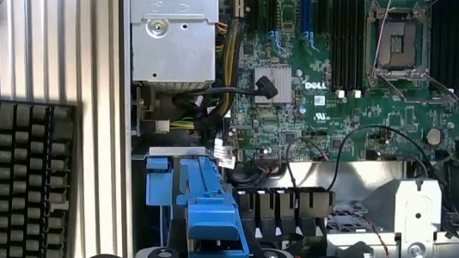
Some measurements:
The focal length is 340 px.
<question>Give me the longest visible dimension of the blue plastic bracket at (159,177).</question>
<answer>roughly 0.039 meters</answer>
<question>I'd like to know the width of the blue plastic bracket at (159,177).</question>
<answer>roughly 0.021 meters</answer>
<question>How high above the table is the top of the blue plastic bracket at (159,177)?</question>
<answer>roughly 0.161 meters</answer>
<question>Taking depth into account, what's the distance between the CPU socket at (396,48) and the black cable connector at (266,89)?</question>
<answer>roughly 0.197 meters</answer>
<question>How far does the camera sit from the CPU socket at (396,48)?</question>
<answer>roughly 0.413 meters</answer>
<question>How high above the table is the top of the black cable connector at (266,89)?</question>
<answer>roughly 0.083 meters</answer>
